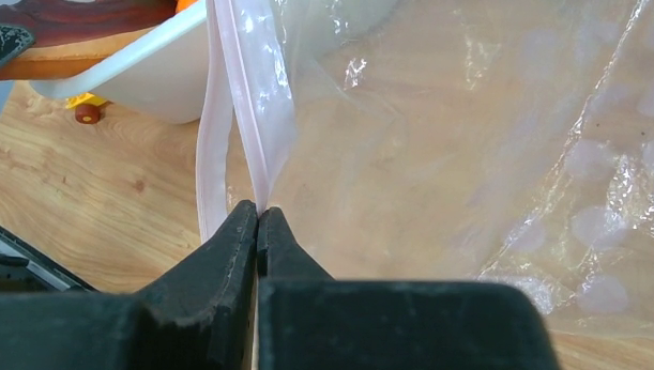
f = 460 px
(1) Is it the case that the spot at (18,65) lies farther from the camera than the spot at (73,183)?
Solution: no
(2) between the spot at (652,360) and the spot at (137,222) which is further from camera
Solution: the spot at (137,222)
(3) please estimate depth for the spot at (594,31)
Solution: approximately 33.4 centimetres
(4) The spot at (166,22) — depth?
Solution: approximately 29.4 centimetres
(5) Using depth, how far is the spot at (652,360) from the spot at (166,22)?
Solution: approximately 35.3 centimetres
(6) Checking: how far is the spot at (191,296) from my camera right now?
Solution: approximately 7.5 centimetres
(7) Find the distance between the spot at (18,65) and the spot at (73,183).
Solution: approximately 25.0 centimetres
